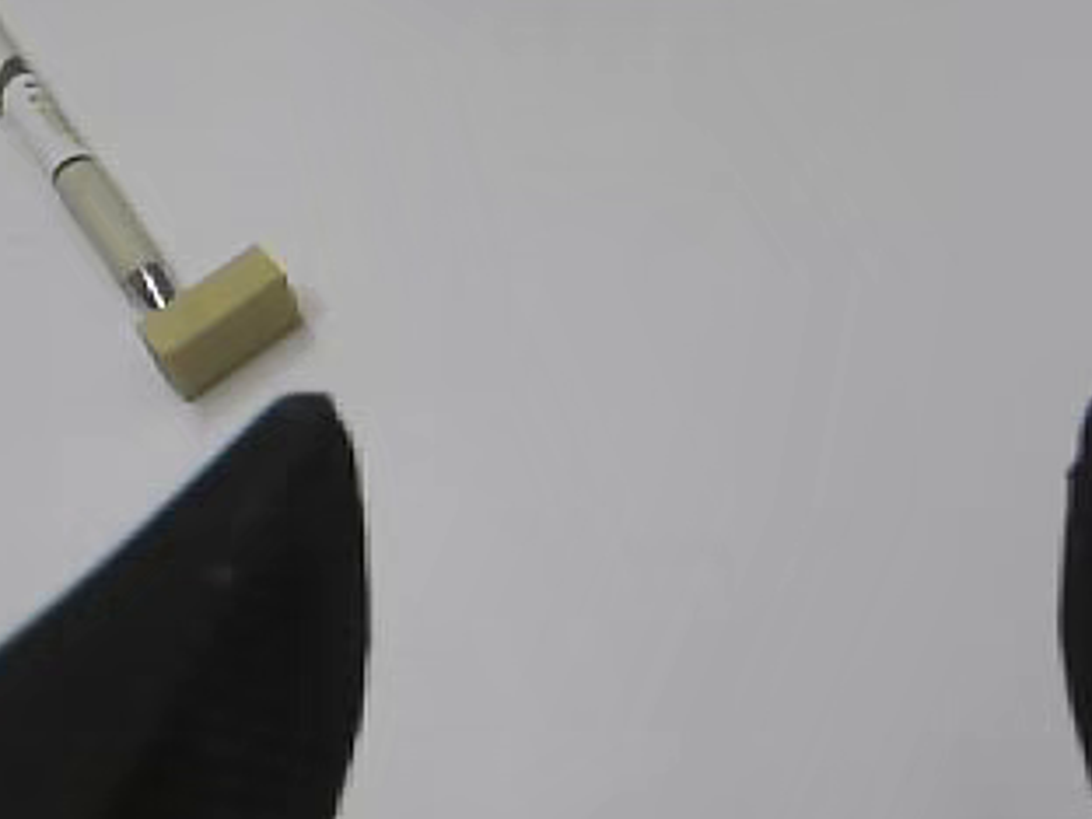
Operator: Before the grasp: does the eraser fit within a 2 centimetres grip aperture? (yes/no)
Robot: No
